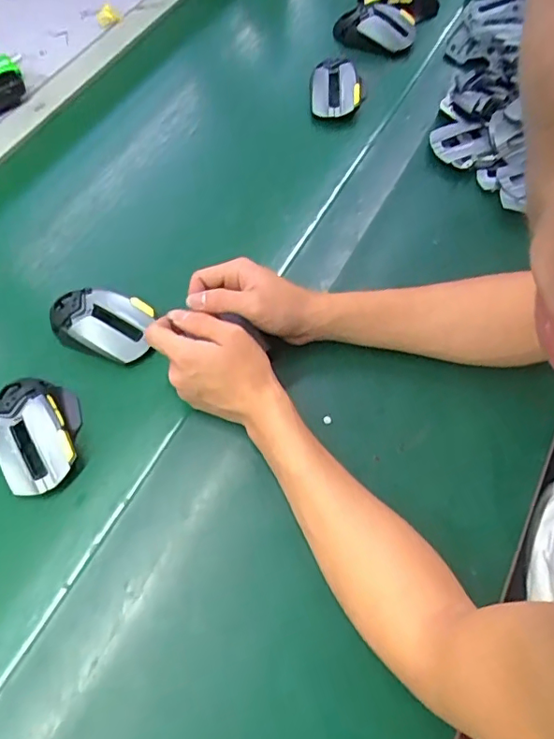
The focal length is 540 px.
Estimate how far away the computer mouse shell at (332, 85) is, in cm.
69.1
